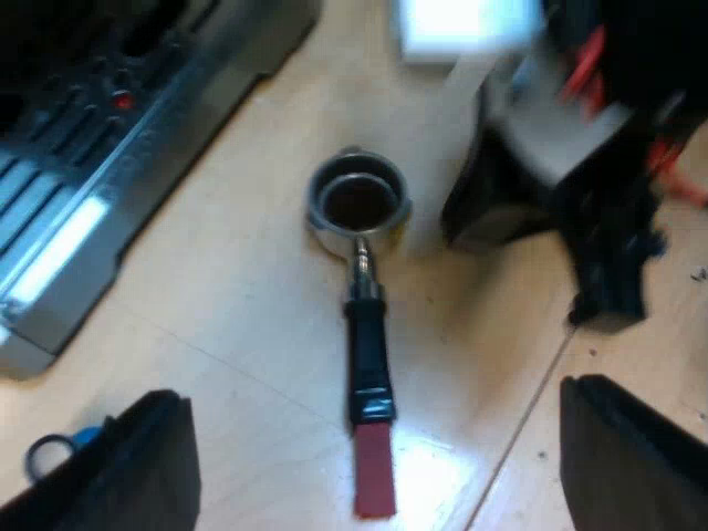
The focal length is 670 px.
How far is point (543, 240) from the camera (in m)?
0.422
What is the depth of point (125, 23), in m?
0.404
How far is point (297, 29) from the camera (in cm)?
45.0
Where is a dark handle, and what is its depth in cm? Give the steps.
Pixel: (372, 406)
Endpoints: (364, 300), (373, 422)
Size in pixels = sqrt((373 - 364)^2 + (422 - 300)^2) = 122 px
Actual size ≈ 6.9 cm
Distance from the camera = focal length * actual size / size in pixels = 670 * 6.9 / 122 = 37.9 cm
